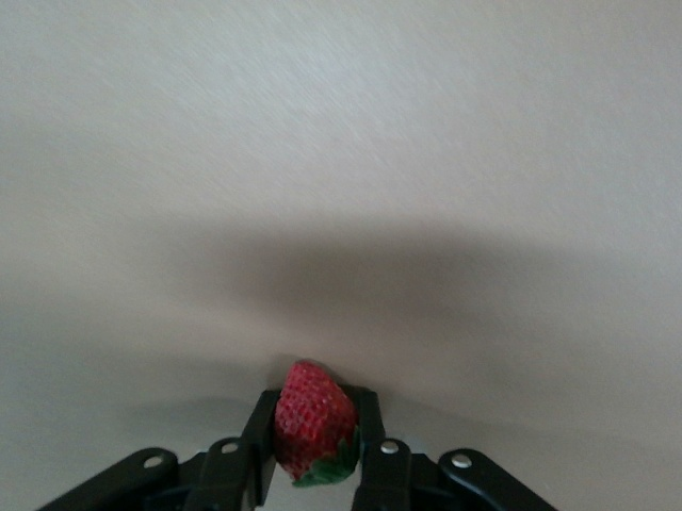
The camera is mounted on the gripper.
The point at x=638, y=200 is 0.0 inches above the table.
